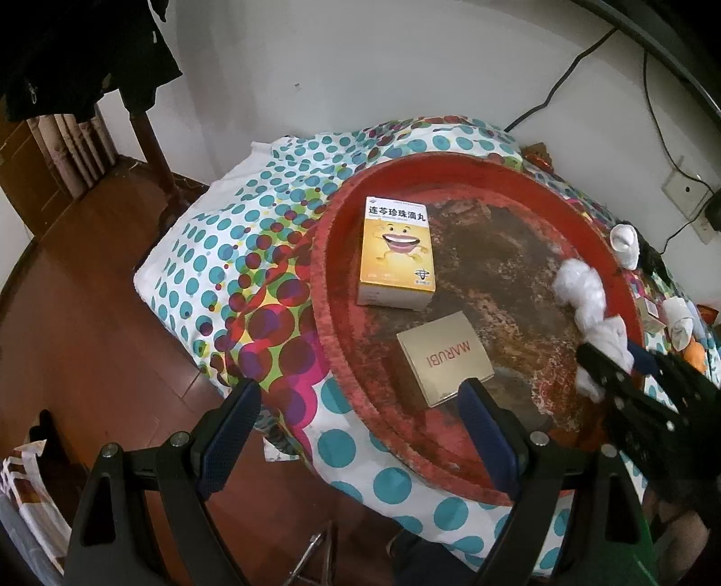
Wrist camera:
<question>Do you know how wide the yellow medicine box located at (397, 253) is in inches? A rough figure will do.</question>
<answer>2 inches.</answer>
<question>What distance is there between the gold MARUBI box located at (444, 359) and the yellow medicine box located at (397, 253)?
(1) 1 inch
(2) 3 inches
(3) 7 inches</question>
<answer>(2) 3 inches</answer>
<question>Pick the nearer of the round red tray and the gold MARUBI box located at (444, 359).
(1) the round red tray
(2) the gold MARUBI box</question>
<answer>(2) the gold MARUBI box</answer>
